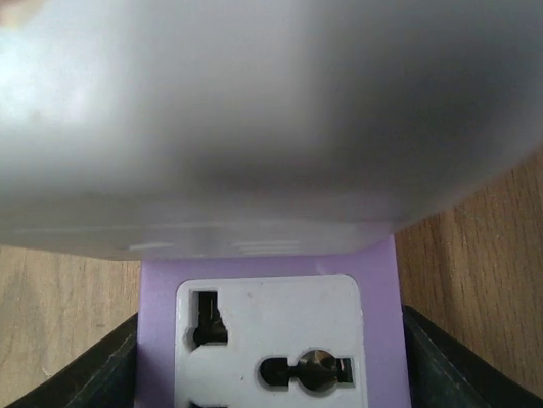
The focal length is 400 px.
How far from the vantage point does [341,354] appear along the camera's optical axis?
7.0 cm

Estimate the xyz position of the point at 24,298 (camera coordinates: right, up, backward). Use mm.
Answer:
(-68, -26, -110)

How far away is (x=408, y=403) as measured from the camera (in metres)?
0.07

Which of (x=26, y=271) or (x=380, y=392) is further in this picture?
(x=26, y=271)

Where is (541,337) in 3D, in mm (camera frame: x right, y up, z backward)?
(66, -33, -97)

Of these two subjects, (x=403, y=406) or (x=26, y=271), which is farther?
(x=26, y=271)

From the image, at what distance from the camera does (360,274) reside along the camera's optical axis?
7.3 centimetres

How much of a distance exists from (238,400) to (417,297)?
0.05m

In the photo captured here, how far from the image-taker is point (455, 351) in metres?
0.07

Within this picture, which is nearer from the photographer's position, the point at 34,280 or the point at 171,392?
the point at 171,392

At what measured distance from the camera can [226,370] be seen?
0.07 metres

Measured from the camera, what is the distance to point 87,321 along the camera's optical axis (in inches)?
4.21

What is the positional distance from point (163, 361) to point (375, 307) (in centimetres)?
4.0

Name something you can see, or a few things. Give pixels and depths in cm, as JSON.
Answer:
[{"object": "purple plug", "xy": [269, 346], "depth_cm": 7.2}]

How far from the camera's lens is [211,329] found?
76 millimetres

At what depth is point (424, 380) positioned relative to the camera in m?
0.06

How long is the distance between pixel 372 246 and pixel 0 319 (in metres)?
0.10
